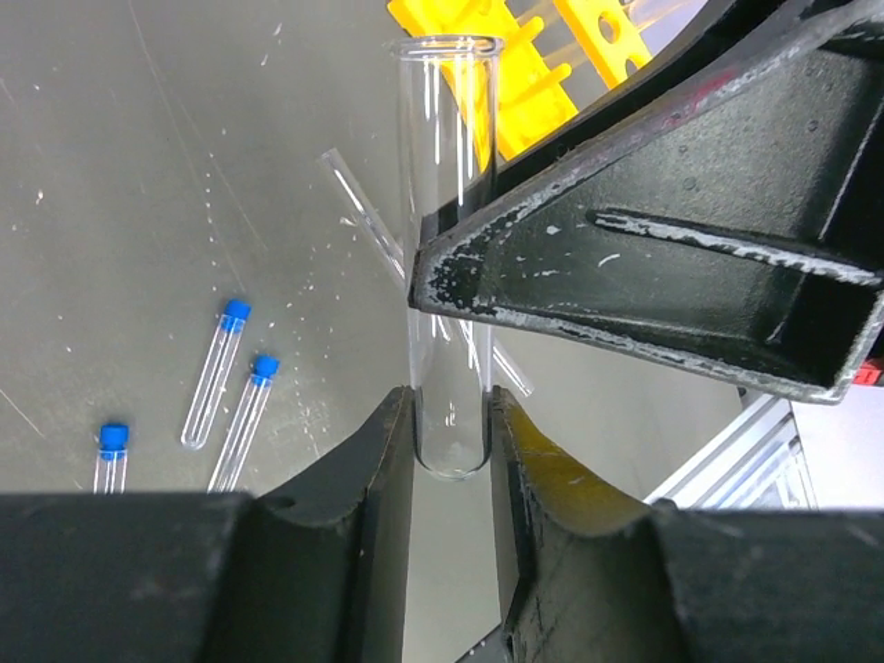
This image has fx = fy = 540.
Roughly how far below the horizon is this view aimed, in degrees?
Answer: 61
